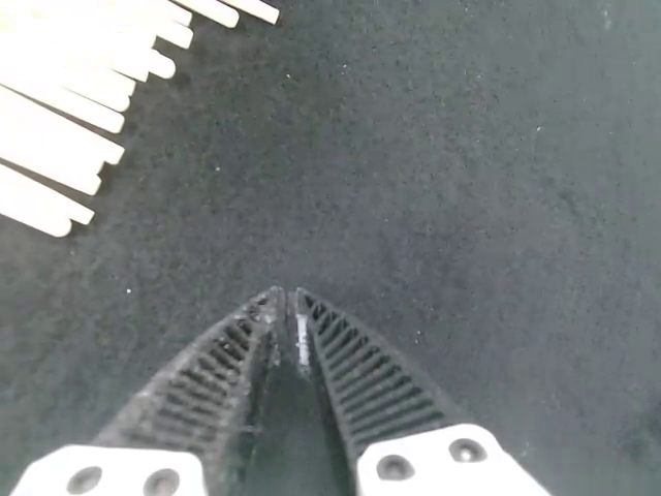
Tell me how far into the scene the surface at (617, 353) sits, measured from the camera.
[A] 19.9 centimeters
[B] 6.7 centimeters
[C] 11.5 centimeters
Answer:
A
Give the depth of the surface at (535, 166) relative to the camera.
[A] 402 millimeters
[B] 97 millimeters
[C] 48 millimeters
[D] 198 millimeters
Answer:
D
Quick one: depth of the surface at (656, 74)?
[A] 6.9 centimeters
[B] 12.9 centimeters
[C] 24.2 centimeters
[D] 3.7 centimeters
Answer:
C
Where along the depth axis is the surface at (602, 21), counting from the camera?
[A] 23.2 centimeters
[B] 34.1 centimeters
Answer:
A
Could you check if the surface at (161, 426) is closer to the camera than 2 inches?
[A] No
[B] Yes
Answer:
A
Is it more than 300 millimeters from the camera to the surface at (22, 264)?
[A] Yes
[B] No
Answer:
B
